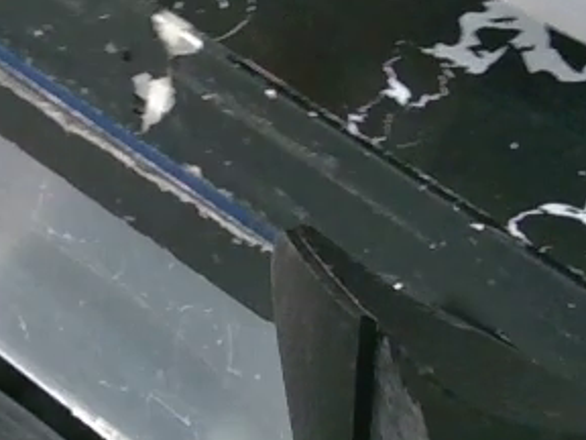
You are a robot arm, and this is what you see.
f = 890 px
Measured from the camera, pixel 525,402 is 0.077 metres away.
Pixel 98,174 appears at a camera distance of 0.289 metres.
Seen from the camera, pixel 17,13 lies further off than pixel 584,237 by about 0.051 metres.
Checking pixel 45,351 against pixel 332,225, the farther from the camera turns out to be pixel 45,351.
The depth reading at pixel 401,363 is 0.089 metres.
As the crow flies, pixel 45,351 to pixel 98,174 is 0.335 metres.
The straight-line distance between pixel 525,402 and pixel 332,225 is 0.157 metres.
